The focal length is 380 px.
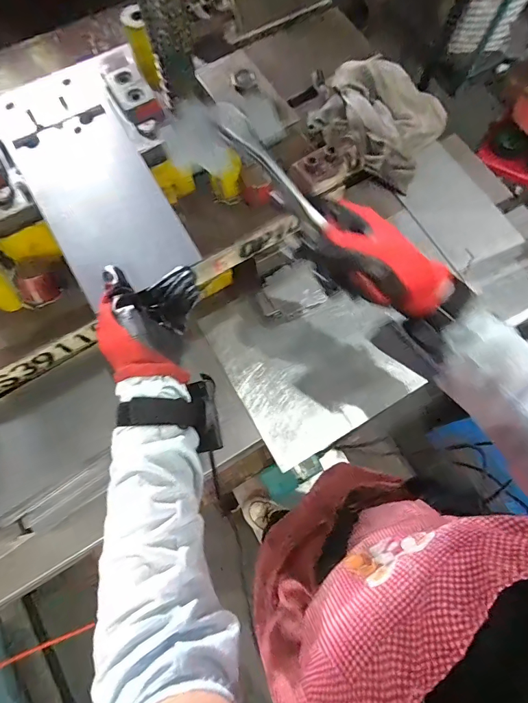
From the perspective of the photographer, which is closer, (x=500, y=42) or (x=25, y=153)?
(x=25, y=153)

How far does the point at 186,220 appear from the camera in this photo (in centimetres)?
50.0

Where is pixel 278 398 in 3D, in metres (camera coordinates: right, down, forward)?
(0.021, 0.069, 0.560)

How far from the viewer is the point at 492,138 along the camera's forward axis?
1.038m

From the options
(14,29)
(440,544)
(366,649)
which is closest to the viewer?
(366,649)

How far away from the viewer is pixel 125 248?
40.3 cm

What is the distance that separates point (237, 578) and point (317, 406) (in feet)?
3.053

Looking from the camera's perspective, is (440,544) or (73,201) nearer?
(440,544)

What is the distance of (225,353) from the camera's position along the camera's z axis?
58.4cm

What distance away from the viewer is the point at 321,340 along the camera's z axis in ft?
1.938

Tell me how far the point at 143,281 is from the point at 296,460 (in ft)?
1.030

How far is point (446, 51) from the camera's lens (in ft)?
6.357

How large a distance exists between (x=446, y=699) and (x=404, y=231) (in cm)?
63.6

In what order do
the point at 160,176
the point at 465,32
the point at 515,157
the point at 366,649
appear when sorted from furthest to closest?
the point at 465,32 > the point at 515,157 > the point at 160,176 > the point at 366,649

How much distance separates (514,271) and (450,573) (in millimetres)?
572

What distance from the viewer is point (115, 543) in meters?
0.293

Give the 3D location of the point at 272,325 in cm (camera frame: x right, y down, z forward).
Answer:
(1.3, -4.0, 59.8)

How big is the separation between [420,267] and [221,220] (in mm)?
265

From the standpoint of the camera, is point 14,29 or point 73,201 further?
point 14,29

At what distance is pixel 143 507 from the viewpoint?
0.296 metres

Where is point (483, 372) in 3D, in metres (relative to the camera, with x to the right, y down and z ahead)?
(0.199, 0.019, 0.347)

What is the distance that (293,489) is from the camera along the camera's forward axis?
1208 millimetres

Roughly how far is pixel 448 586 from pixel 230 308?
0.458 meters
